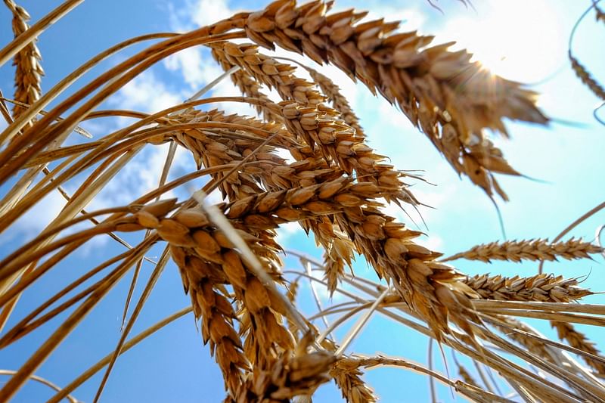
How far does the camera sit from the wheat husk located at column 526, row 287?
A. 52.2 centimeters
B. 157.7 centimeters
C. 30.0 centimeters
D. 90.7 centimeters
C
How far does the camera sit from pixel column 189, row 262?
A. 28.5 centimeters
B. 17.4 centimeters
B
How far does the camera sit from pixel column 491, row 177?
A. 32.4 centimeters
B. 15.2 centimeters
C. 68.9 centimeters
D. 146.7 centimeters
B
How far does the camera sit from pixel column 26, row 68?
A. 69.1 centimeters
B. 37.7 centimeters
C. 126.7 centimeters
B
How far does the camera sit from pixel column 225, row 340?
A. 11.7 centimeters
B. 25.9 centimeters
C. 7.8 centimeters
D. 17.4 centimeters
D
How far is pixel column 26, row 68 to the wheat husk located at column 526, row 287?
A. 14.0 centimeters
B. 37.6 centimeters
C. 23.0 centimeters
B
